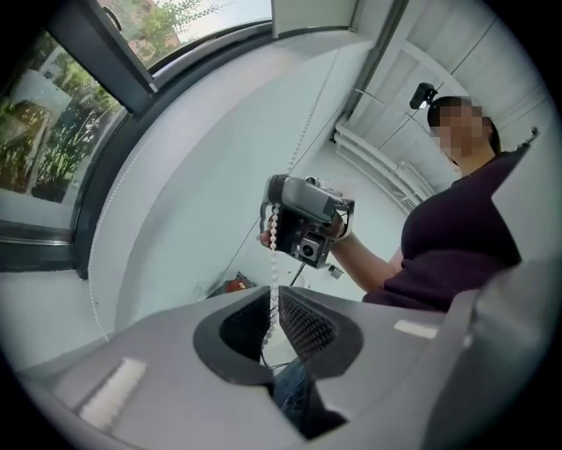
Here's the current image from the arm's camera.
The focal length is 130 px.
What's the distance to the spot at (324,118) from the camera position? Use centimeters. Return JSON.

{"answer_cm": 81.7}

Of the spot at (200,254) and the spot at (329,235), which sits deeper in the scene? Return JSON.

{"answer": "spot at (200,254)"}

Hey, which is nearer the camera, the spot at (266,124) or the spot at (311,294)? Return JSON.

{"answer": "spot at (311,294)"}

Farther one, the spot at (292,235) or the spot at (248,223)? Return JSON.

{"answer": "spot at (248,223)"}

